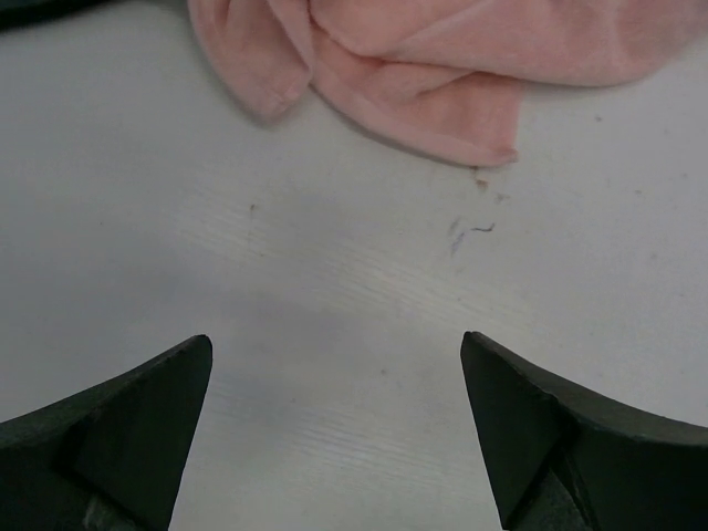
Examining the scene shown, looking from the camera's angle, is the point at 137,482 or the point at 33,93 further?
the point at 33,93

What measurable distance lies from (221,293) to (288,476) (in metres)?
0.112

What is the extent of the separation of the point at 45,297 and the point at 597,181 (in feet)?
1.121

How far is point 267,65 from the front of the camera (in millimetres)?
232

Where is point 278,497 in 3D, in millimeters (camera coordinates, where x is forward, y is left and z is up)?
(245, 48, -131)

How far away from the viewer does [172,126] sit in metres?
0.242

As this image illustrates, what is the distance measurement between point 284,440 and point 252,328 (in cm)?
6.8

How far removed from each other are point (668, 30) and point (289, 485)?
0.358 meters

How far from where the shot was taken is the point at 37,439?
67 millimetres

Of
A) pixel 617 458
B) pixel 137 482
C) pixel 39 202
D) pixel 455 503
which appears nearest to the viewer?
pixel 617 458

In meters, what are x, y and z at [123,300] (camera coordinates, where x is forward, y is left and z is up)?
(0.235, 0.131, -0.017)

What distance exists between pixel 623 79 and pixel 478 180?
12.2 cm

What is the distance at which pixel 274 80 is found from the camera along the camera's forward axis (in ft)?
0.762

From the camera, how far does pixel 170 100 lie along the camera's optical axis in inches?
9.55

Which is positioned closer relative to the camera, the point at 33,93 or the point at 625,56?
the point at 33,93

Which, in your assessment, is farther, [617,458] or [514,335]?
[514,335]

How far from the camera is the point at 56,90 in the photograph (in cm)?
23.3

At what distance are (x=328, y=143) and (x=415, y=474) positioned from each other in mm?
206

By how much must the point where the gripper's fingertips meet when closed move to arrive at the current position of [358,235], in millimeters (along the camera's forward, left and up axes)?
(111, -7, 45)

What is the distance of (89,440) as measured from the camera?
3.09 inches

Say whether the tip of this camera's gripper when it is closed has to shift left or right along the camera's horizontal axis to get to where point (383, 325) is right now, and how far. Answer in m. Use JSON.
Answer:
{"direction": "right", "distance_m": 0.021}

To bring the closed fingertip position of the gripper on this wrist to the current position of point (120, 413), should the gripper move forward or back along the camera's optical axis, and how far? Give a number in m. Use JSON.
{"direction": "back", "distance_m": 0.059}

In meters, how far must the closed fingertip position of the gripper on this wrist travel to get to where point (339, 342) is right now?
0.108

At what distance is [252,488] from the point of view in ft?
0.798

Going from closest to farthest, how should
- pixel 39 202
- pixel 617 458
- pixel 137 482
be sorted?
pixel 617 458, pixel 137 482, pixel 39 202

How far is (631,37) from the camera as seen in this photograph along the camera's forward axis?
26.5 centimetres

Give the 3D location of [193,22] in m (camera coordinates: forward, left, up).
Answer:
(0.229, 0.090, 0.132)
